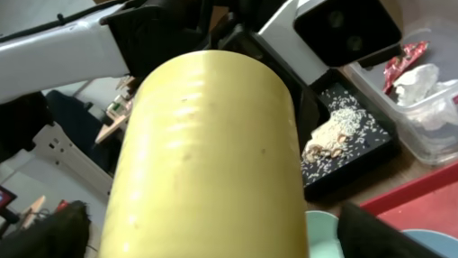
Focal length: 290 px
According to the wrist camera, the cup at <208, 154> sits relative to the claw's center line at 2.5 centimetres up.
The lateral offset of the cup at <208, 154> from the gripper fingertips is 0.1 centimetres left.
